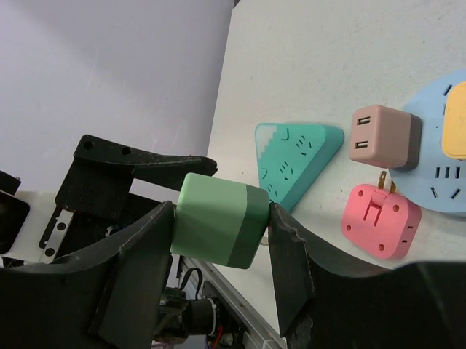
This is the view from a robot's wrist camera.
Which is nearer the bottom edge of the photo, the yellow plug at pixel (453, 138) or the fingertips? the fingertips
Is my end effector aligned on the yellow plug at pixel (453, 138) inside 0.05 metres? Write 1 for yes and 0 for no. 0
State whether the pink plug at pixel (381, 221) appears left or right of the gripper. right
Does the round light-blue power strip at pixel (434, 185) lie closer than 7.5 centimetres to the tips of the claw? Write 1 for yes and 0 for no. 0
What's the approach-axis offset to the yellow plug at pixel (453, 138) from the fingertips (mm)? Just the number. 32
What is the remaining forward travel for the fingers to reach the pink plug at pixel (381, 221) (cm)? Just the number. 4.6
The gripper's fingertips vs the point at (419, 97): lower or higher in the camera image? lower
